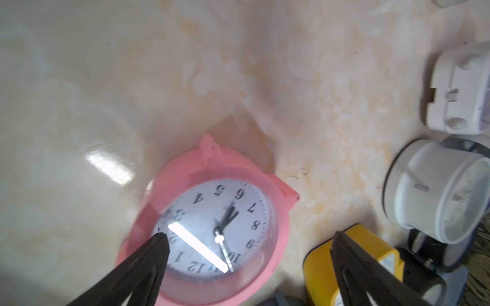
Prompt: If the gripper moves 2.4 centimetres in the direction it points, is it still short of the yellow clock located at (318, 270), or not? (yes/no)
Response: Yes.

Prompt: If the gripper moves 0.84 centimetres in the direction it points, is it still short of the pink clock located at (220, 228), or not? (yes/no)
Response: Yes.

Prompt: Does the hand's line of travel pass the pink clock located at (220, 228) at a distance of 4.4 centimetres or less? (yes/no)
Response: Yes.

